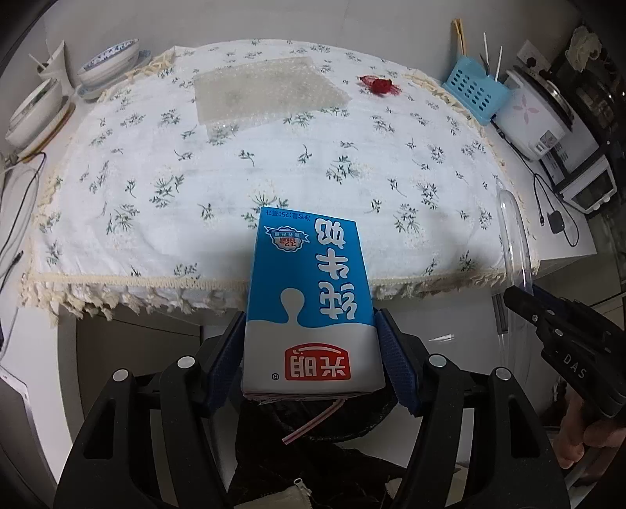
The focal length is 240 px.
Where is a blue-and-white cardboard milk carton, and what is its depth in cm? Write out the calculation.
Position in the image: (309, 298)
Opposite edges: (247, 303), (372, 308)
Size in the image = √((372 - 247)² + (308 - 303)²) = 125 px
Physical size ≈ 6.1 cm
Distance from the camera = focal length × physical size / size in the image = 240 × 6.1 / 125 = 11.7 cm
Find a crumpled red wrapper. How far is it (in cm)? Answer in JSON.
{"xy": [378, 84], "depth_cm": 33.8}
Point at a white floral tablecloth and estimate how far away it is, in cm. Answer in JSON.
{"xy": [274, 165], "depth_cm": 25.3}
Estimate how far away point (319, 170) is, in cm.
26.0
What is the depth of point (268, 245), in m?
0.13
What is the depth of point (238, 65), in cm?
33.2
